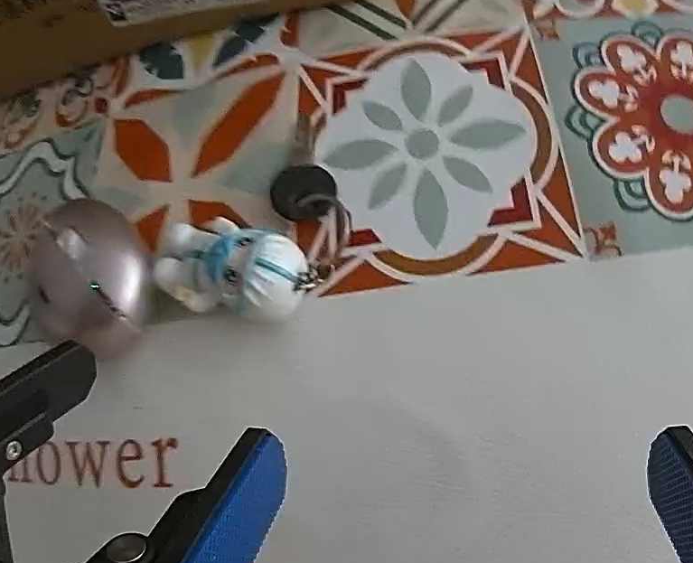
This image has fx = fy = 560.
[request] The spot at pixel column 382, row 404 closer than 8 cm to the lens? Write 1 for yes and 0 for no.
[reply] 0
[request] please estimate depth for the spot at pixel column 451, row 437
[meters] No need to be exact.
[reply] Somewhere near 0.15 m.
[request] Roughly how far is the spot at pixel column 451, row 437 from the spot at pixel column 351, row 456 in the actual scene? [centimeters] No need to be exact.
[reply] Close to 3 cm.
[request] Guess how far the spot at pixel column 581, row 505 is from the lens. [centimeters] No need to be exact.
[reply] 13 cm.
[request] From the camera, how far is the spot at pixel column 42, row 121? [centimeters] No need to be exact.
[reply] 25 cm, roughly.
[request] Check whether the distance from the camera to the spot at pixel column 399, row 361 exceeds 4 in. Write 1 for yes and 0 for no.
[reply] 1
